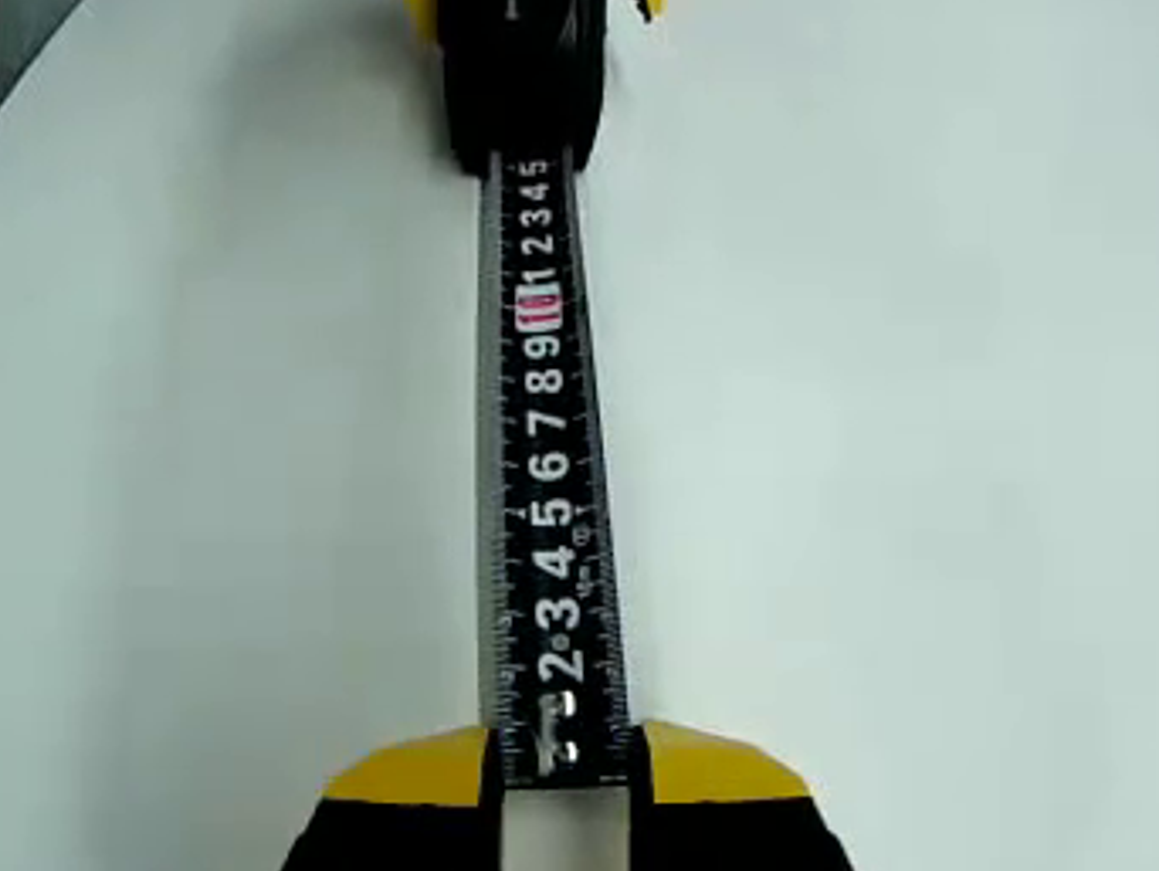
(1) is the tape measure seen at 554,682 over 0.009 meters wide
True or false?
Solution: true
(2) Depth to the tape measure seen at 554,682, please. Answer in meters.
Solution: 0.118 meters
